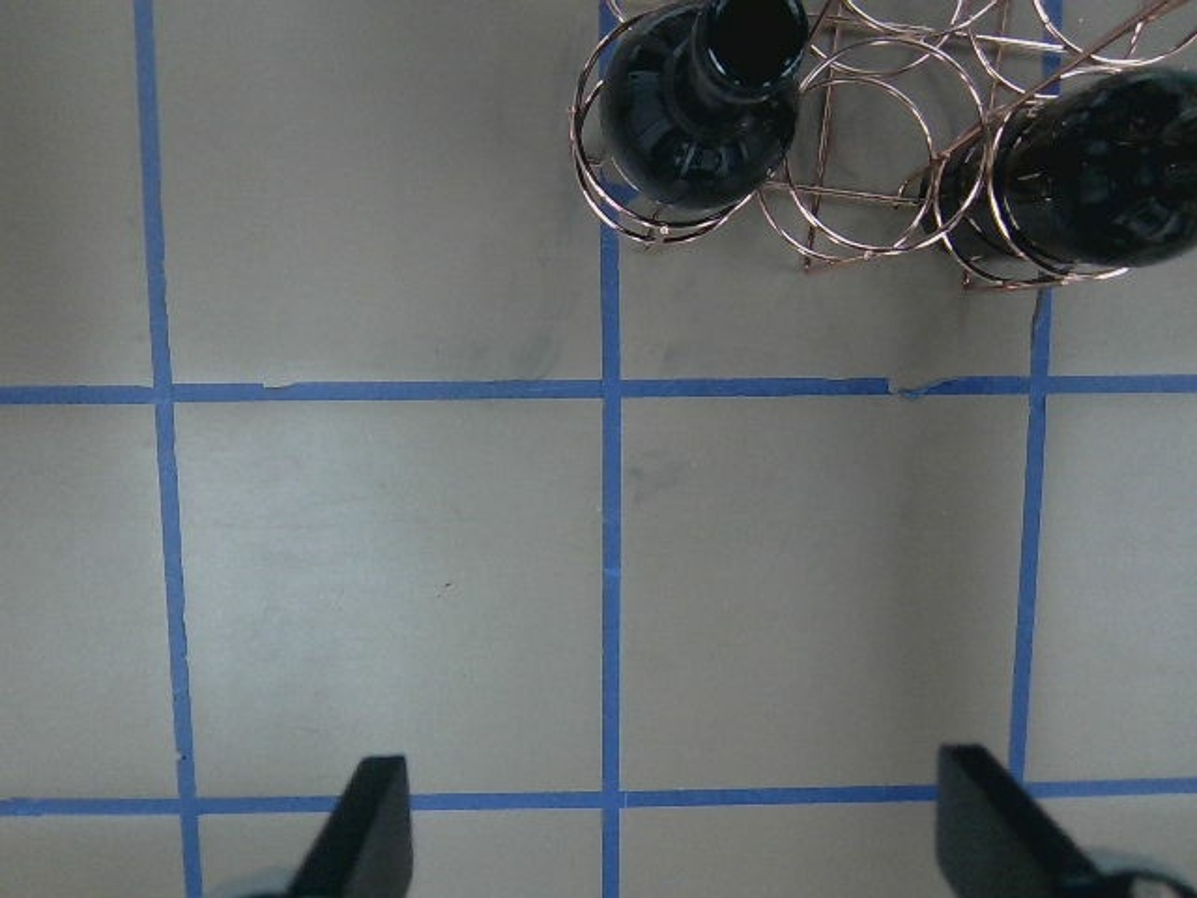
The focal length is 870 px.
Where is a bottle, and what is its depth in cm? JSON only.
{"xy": [734, 116], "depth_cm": 27.1}
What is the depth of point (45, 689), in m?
0.490
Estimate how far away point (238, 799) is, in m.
0.500
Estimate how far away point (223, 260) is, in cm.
46.7
